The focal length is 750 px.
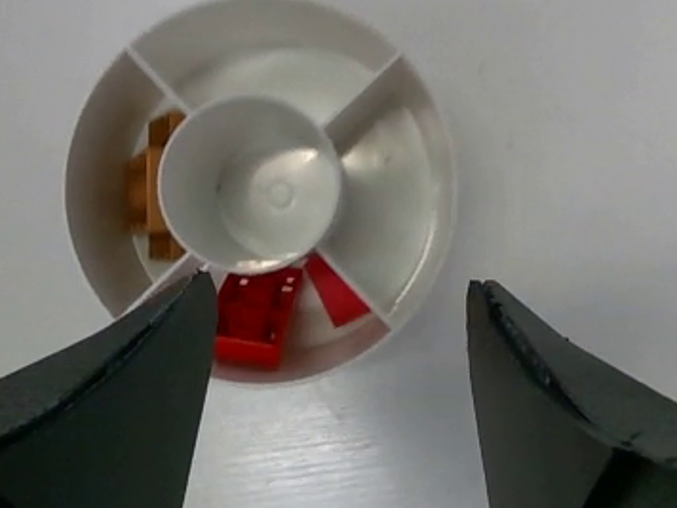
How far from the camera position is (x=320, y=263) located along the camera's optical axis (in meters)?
0.306

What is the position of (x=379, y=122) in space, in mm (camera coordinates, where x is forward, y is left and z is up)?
(347, -19, 62)

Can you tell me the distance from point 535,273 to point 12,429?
0.318 meters

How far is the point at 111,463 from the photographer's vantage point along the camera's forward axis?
0.095m

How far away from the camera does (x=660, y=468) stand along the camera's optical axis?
0.058m

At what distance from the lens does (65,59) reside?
374 millimetres

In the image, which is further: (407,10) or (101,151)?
(407,10)

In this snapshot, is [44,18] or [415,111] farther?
[44,18]

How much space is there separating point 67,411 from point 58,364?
18 millimetres

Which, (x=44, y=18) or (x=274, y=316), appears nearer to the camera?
(x=274, y=316)

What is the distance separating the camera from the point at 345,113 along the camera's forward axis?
0.282 metres

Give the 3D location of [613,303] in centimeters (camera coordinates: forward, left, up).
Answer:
(36.6, -13.6, -2.4)

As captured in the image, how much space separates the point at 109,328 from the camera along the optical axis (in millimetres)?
116

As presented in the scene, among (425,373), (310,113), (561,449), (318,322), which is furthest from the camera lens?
(425,373)

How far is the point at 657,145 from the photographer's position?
14.28 inches

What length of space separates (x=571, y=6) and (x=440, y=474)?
24.2cm

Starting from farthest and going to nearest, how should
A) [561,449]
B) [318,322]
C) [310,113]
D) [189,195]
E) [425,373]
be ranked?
1. [425,373]
2. [310,113]
3. [318,322]
4. [189,195]
5. [561,449]

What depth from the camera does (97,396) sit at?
3.57 inches

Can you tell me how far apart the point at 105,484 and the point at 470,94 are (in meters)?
0.308

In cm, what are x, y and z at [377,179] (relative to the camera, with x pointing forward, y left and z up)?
(35.6, -1.9, 3.6)

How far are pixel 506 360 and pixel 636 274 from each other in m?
0.283

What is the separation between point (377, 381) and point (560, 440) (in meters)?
0.295

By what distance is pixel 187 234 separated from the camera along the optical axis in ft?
0.857
